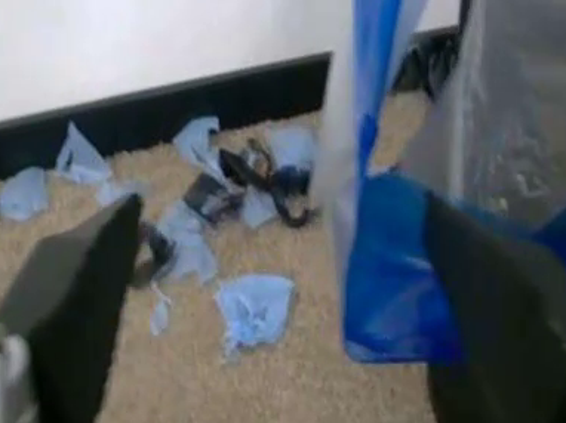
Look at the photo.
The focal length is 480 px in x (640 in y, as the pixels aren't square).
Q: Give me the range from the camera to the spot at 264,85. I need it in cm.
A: 52.5 centimeters
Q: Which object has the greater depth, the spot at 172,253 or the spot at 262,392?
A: the spot at 172,253
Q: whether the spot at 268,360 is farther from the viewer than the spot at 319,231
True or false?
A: false
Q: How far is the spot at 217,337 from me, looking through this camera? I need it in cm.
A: 37.3 centimeters
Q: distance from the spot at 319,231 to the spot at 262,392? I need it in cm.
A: 14.1 centimeters
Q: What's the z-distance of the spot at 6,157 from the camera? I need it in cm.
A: 48.2 centimeters
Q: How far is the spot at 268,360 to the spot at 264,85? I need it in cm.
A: 24.8 centimeters
